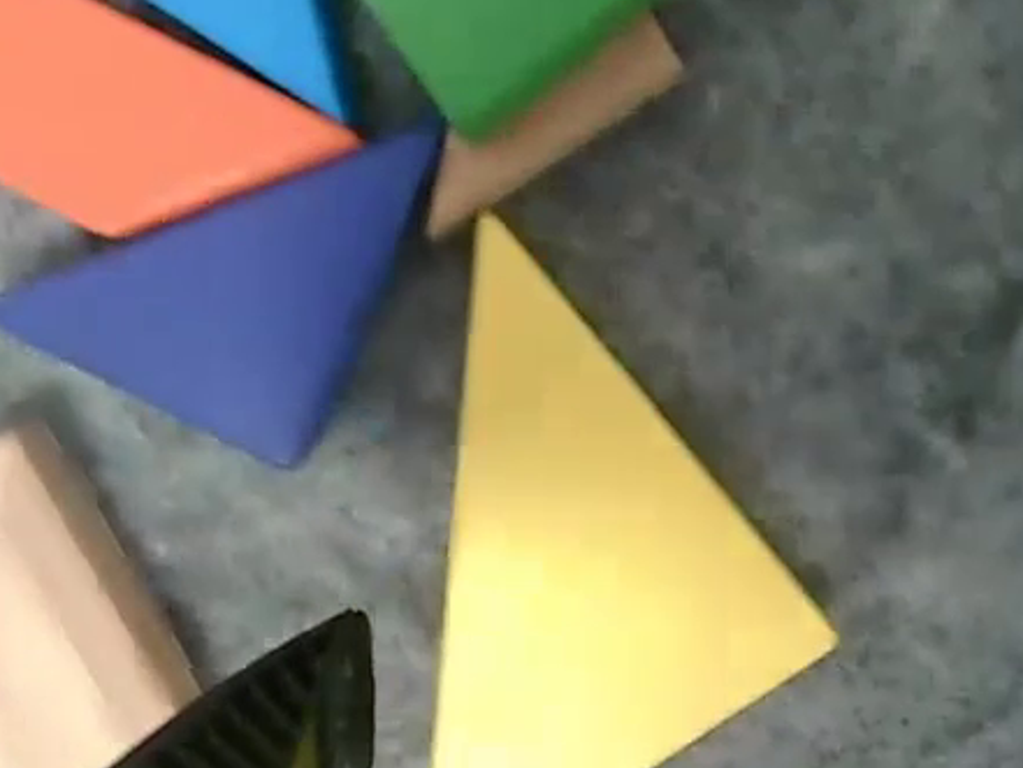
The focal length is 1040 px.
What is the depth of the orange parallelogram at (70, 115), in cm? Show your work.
Physical size ≈ 2.5 cm
Endpoints: (28, 197), (122, 15)
Size in pixels = √((122 - 28)² + (197 - 15)²) = 205 px
Distance from the camera = focal length · physical size / size in pixels = 1040 · 2.5 / 205 = 12.7 cm
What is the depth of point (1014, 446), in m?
0.128
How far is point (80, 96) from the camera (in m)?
0.129
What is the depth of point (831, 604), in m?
0.136
